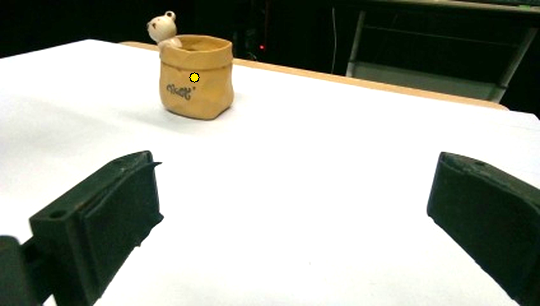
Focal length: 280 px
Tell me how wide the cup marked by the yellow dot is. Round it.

From the image, the width of the cup marked by the yellow dot is estimated at 8 cm.

